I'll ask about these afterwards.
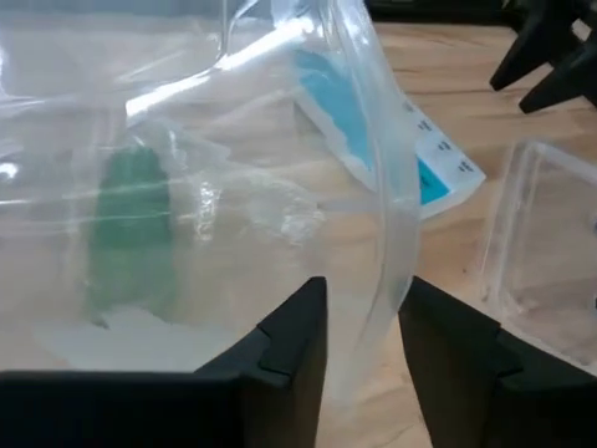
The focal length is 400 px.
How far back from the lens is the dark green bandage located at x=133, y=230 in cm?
From the viewpoint of this photo, the dark green bandage located at x=133, y=230 is 26.8 cm away.
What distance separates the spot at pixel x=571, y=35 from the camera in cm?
The estimated depth of the spot at pixel x=571, y=35 from the camera is 30.3 cm.
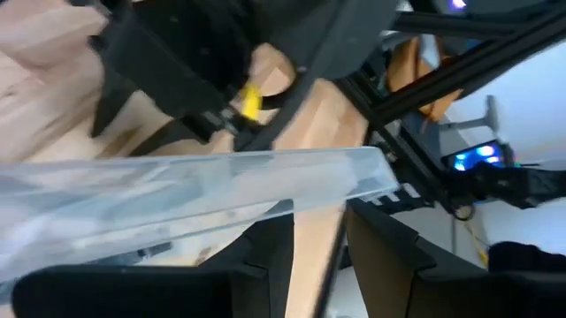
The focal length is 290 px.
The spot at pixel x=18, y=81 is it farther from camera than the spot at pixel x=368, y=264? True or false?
True.
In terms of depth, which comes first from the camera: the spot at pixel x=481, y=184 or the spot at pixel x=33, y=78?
Between the spot at pixel x=481, y=184 and the spot at pixel x=33, y=78, the one closer to the camera is the spot at pixel x=33, y=78.
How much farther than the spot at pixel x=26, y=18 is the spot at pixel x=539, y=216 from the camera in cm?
The difference in camera distance, the spot at pixel x=539, y=216 minus the spot at pixel x=26, y=18, is 204.4 cm.
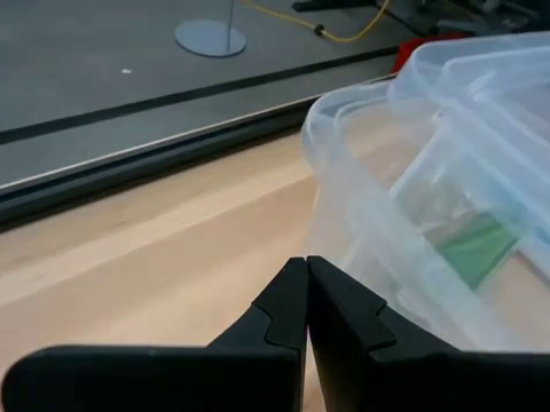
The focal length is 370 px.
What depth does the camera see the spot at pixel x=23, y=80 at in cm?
Looking through the camera, the spot at pixel x=23, y=80 is about 159.9 cm away.
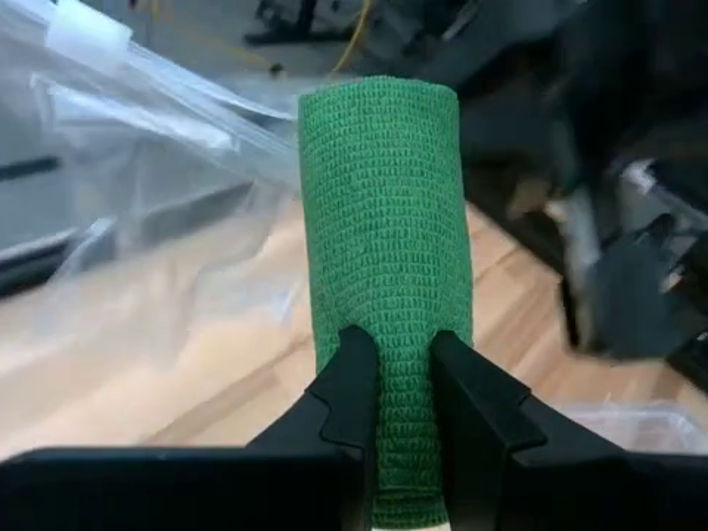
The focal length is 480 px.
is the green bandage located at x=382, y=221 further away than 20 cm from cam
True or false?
False.
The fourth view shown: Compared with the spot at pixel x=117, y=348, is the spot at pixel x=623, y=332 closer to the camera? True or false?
True.
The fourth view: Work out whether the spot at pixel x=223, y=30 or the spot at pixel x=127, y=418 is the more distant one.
Comparing the spot at pixel x=127, y=418 and the spot at pixel x=223, y=30, the more distant object is the spot at pixel x=223, y=30.
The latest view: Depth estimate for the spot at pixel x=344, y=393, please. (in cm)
In camera coordinates, the spot at pixel x=344, y=393 has a depth of 7.3 cm.
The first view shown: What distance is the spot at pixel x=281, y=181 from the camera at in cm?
The camera sees the spot at pixel x=281, y=181 at a depth of 31.8 cm.
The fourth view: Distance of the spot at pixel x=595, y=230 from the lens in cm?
The spot at pixel x=595, y=230 lies at roughly 14.3 cm from the camera.
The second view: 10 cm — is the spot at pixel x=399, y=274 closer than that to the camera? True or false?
True.
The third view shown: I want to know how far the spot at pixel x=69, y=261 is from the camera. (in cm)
The image puts the spot at pixel x=69, y=261 at a depth of 24.0 cm.
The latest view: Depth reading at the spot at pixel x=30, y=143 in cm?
Relative to the camera, the spot at pixel x=30, y=143 sits at a depth of 153.5 cm.
